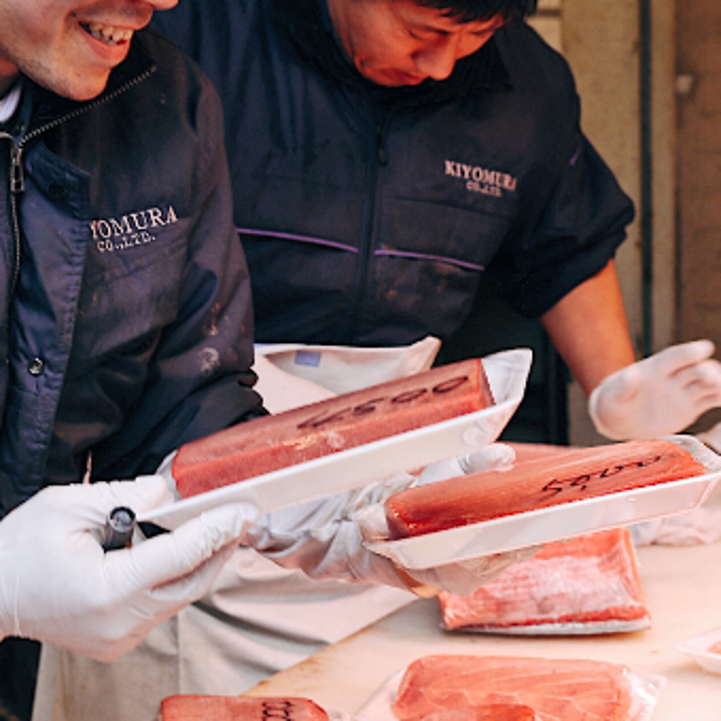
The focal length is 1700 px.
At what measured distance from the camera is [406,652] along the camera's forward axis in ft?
7.16

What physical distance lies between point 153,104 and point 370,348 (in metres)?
0.84

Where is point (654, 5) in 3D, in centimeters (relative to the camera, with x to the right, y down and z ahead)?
(90, -109, 516)

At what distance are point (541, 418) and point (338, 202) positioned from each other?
1019mm

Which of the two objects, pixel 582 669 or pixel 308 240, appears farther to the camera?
pixel 308 240

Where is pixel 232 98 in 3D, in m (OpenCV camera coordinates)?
(-0.21, -0.42, 2.74)

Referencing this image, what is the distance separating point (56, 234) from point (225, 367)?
366 millimetres

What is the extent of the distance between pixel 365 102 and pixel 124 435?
2.78ft

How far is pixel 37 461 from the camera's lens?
192 centimetres

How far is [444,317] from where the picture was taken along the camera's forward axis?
289cm

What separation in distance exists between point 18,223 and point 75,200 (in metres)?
0.07

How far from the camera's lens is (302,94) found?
2735mm

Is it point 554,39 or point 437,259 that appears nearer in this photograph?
point 437,259

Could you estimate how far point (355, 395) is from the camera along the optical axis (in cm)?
159

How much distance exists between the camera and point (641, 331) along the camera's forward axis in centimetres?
535

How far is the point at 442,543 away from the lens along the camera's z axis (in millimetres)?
1641

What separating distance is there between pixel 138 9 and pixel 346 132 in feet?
3.38

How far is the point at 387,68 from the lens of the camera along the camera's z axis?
261 cm

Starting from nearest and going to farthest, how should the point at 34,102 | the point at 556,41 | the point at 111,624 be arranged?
1. the point at 111,624
2. the point at 34,102
3. the point at 556,41

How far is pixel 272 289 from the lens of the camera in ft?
9.07

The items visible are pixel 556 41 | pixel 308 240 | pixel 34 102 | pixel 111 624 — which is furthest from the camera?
pixel 556 41

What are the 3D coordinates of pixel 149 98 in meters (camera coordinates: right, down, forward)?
(-0.25, -0.32, 2.05)

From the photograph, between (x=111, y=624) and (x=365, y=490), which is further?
(x=365, y=490)
